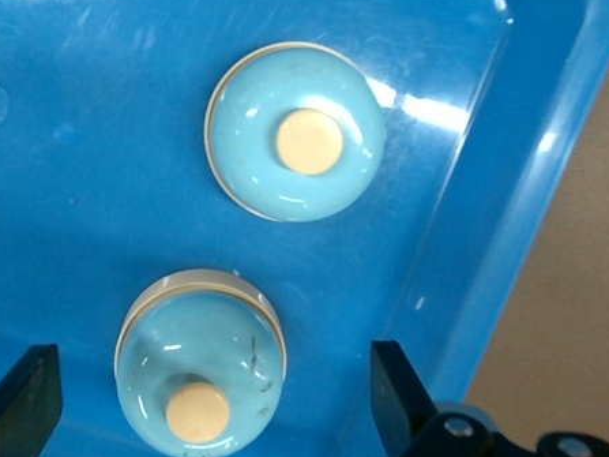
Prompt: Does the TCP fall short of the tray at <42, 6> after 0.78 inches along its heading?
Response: yes

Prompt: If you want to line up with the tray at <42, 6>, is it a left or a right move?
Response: left

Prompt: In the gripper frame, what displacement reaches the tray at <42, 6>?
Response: left 2.5 inches, then up 4.4 inches, then forward 1.5 inches

